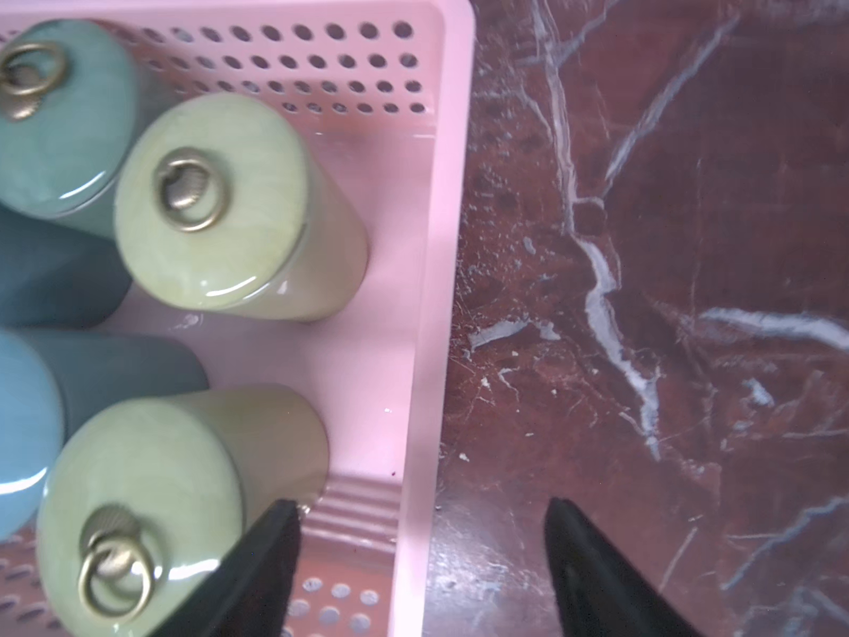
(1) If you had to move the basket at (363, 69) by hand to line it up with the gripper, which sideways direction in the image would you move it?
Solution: right
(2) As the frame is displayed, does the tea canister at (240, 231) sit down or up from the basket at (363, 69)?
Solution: down
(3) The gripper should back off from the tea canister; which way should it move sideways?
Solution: right
